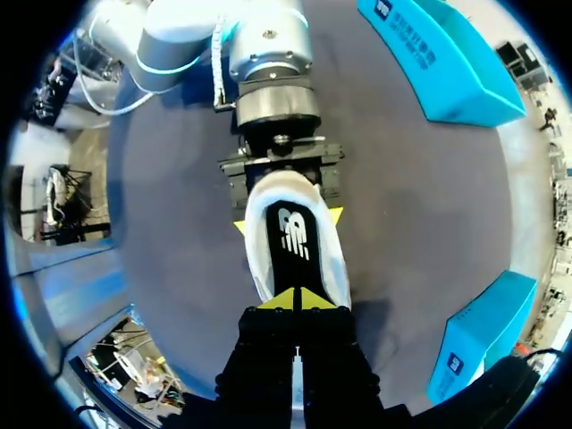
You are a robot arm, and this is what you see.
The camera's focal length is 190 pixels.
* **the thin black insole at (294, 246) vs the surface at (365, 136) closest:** the thin black insole at (294, 246)
